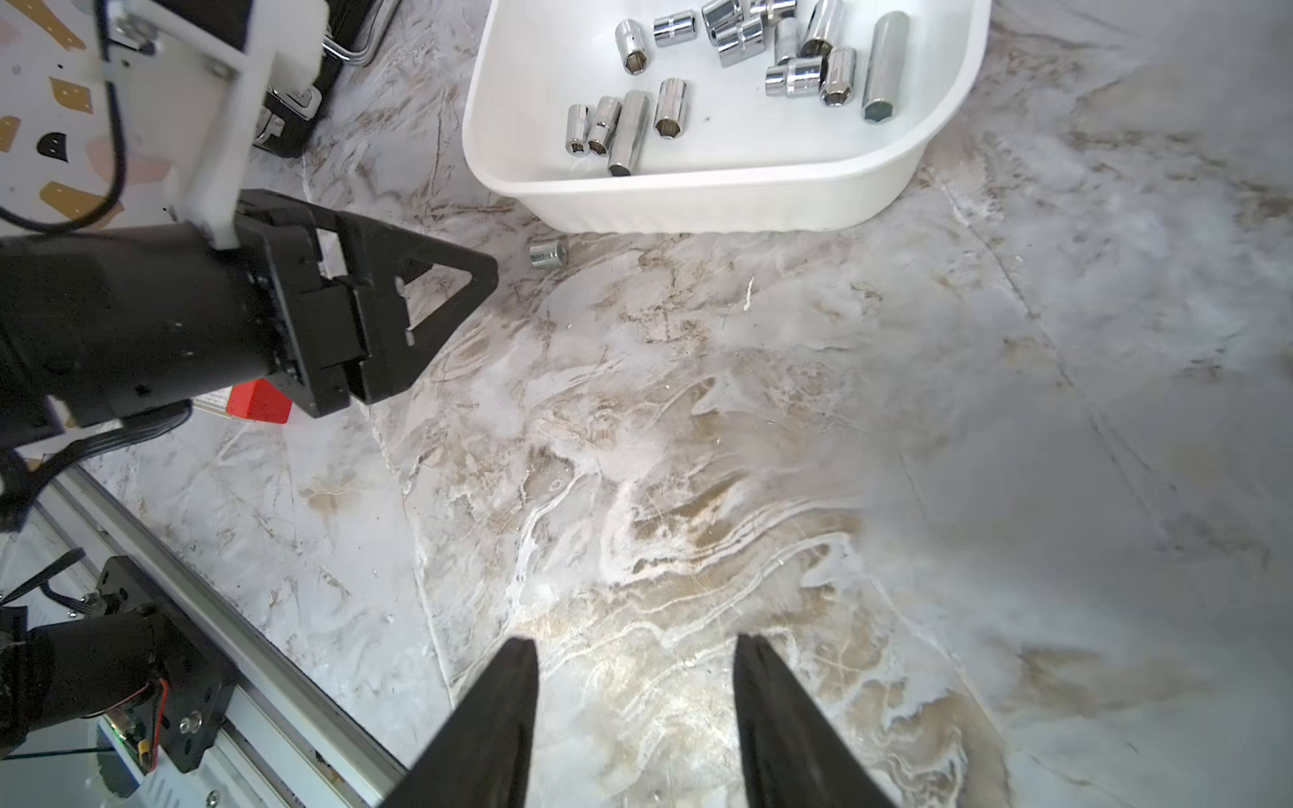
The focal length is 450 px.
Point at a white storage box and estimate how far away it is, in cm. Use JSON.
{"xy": [701, 204], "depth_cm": 21.7}
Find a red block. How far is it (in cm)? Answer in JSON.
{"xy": [260, 404], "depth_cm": 35.1}
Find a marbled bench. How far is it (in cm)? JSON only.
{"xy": [701, 435], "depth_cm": 24.4}
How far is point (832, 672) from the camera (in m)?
0.203
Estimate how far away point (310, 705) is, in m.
0.306
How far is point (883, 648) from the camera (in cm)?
19.8
